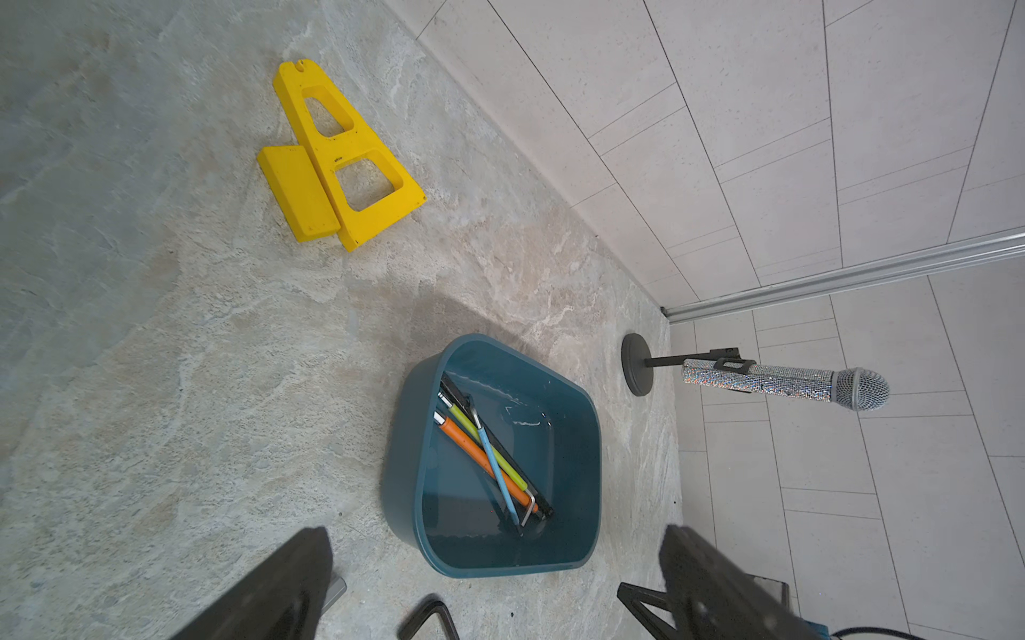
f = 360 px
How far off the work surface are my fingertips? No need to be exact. 192 millimetres
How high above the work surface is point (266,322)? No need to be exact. 0 millimetres
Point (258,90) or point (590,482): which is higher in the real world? Point (590,482)
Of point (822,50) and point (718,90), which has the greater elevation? Point (822,50)
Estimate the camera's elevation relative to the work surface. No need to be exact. 263 millimetres
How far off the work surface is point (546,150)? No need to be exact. 22 millimetres
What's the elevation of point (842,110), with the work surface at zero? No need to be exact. 331 millimetres
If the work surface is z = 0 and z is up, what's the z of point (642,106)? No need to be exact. 150 millimetres
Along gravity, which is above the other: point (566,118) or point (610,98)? Point (610,98)
